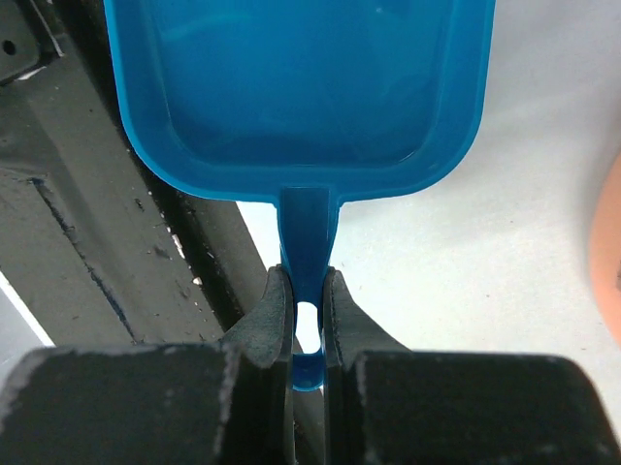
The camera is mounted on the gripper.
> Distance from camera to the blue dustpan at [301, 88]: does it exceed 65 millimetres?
yes
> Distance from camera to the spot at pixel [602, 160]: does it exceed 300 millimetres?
no
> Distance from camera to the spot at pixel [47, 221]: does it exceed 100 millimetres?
yes
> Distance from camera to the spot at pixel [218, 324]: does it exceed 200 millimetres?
yes
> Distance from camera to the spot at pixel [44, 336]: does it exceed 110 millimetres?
yes
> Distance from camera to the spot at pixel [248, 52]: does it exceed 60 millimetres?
yes
